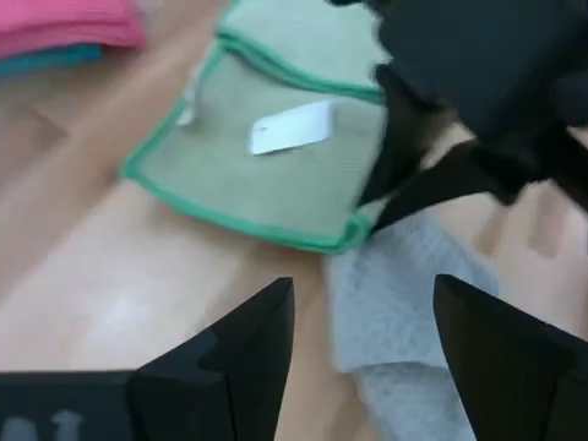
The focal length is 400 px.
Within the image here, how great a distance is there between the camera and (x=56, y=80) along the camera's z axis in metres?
0.265

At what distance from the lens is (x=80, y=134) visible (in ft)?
0.832

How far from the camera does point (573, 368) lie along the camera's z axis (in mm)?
55

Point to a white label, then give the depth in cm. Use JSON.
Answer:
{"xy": [292, 126], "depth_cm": 25.7}

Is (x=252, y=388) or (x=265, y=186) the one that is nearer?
(x=252, y=388)

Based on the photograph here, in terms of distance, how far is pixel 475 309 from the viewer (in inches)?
3.11

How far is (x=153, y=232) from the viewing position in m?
0.236

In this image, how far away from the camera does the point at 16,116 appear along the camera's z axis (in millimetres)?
252

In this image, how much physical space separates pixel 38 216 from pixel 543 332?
249 mm

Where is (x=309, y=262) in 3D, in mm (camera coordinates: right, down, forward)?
(10, 26, 242)

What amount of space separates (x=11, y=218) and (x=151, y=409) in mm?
238

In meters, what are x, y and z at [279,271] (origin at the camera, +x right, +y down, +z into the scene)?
(-0.008, 0.030, 0.237)

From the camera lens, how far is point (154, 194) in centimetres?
23.2

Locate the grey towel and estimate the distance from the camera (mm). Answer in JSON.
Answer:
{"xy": [402, 325], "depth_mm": 193}

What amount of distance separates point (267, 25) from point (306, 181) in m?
0.134

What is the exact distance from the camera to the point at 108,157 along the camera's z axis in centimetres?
25.0

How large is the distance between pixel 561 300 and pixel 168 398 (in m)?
0.293

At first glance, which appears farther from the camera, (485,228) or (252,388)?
(485,228)

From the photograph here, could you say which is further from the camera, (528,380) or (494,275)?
(494,275)
